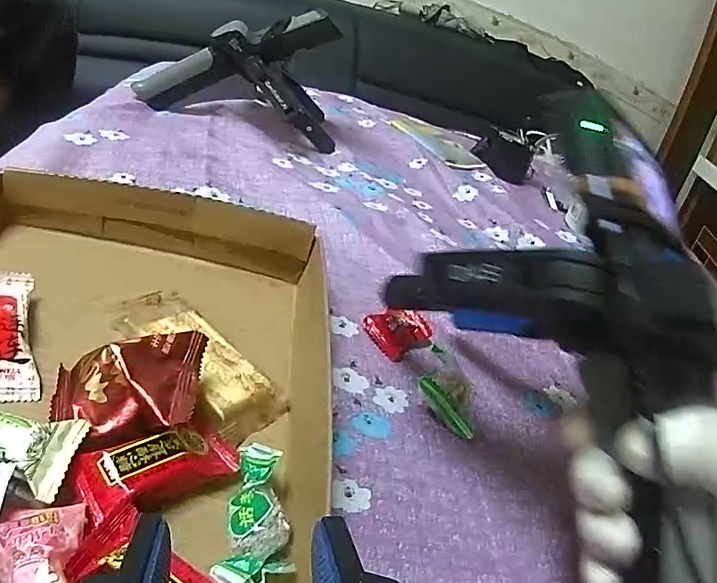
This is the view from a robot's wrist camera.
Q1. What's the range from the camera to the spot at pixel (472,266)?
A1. About 8.5 in.

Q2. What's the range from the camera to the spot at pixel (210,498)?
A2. About 7.5 in.

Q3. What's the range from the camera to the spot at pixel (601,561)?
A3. About 7.1 in.

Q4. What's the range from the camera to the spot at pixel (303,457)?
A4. About 8.3 in.

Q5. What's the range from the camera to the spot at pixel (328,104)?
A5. About 27.6 in.

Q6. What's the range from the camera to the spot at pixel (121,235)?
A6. About 12.3 in.

